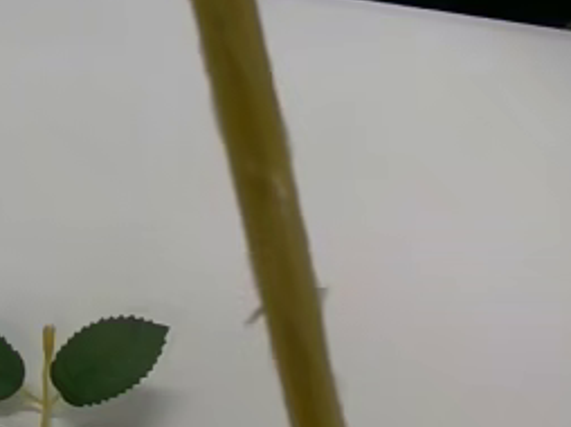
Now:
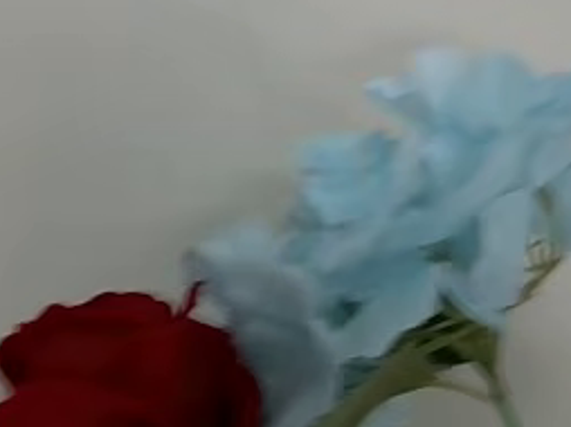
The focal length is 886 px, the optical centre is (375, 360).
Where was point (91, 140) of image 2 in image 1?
out of view
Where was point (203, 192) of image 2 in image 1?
out of view
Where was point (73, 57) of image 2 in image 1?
out of view
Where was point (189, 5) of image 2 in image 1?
out of view
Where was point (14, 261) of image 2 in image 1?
out of view
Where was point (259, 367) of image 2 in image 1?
out of view
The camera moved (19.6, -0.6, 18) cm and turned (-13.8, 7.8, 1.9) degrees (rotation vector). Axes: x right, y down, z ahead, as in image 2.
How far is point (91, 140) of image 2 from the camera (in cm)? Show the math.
Match in image 1: out of view, so can't triangulate
Estimated depth ≈ 29.9 cm
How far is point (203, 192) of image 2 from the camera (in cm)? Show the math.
Match in image 1: out of view, so can't triangulate
Estimated depth ≈ 31.8 cm
